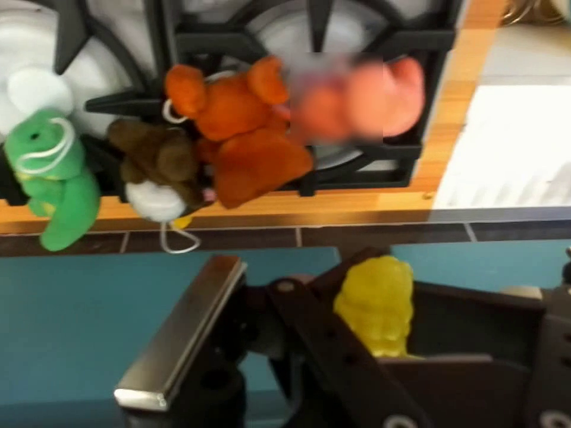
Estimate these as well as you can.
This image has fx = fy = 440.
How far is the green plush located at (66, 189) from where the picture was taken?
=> 25.5 centimetres
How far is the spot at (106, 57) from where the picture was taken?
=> 21.9 centimetres
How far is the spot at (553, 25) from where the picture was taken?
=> 30.1 centimetres
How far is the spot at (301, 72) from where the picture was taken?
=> 22.1 centimetres
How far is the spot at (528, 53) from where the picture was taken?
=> 28.2 centimetres
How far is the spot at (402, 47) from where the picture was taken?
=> 20.5 centimetres
